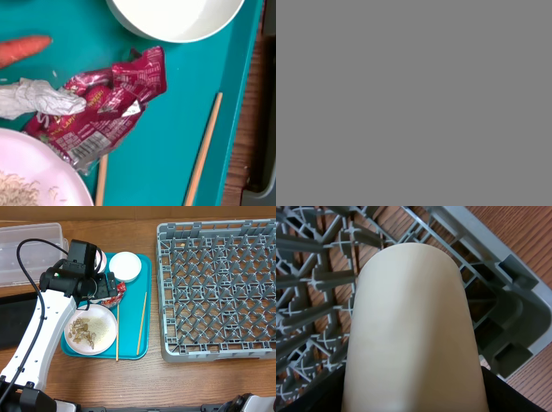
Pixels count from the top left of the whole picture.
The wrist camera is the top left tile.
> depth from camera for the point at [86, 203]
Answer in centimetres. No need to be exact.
about 25 cm
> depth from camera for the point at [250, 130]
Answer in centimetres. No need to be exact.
about 33 cm
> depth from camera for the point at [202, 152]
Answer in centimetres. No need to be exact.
about 30 cm
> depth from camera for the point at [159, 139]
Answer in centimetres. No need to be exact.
about 29 cm
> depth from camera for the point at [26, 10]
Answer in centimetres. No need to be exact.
about 25 cm
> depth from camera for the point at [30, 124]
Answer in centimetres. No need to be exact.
about 24 cm
